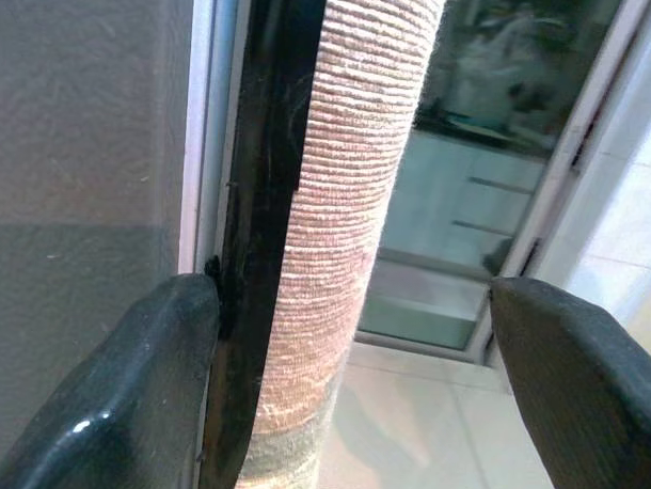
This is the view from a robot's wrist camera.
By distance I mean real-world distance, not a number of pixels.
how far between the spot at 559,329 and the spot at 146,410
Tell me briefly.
roughly 6.8 centimeters
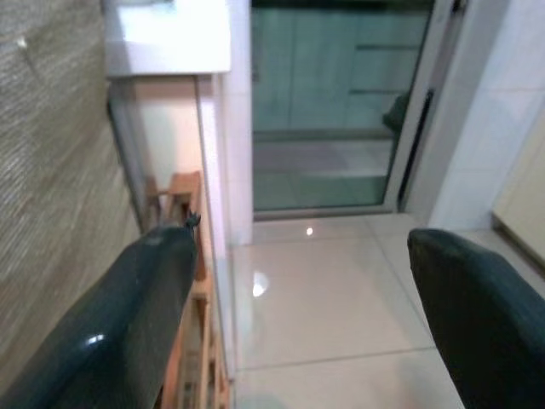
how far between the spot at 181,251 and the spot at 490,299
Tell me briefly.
roughly 6.8 centimeters
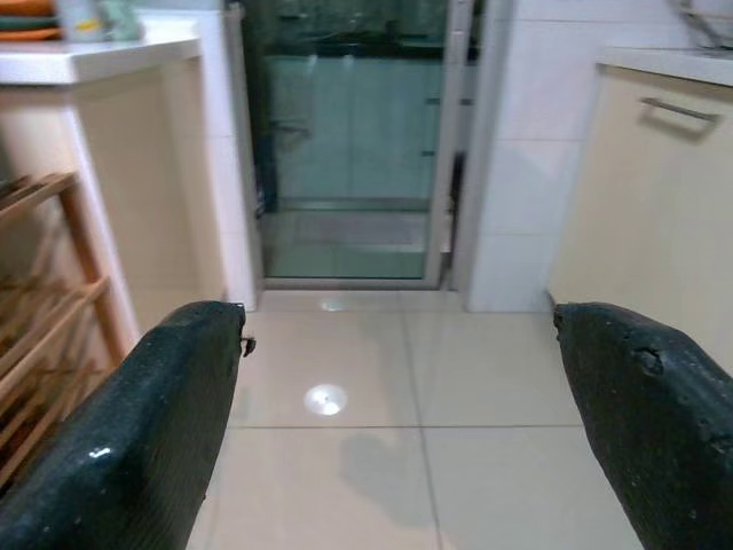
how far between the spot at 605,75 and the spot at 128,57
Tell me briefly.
roughly 98.3 centimeters
